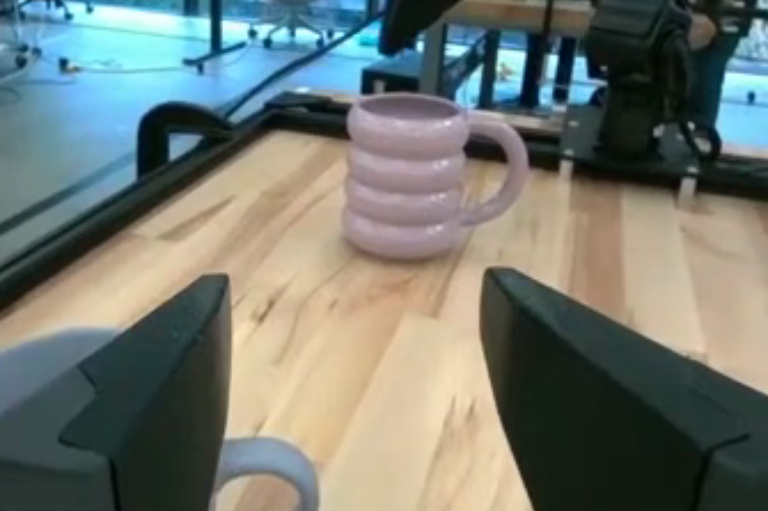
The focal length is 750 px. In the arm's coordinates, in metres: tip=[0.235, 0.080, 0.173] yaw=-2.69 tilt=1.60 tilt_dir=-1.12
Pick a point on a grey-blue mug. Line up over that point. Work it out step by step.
Grey-blue mug: pixel (12, 374)
Spot straight below the gripper: below the image
Error right in the image ≈ -0.097 m
Error up in the image ≈ 0.117 m
Image right, in the arm's axes = (cos(yaw), sin(yaw)) = (cos(-2.69), sin(-2.69)) = (-0.900, -0.436)
Image up, in the arm's axes = (-sin(yaw), cos(yaw)) = (0.436, -0.900)
Move = error right × image right + error up × image up = -0.097 × (-0.900, -0.436) + 0.117 × (0.436, -0.900) = (0.138, -0.063) m
Goal = tip + move = (0.235, 0.080) + (0.138, -0.063) = (0.373, 0.017) m
Distance to move = √(0.138² + (-0.063)²) = 0.152 m
Lined up already (within 0.02 m)? 0.152 ≥ 0.02, so no
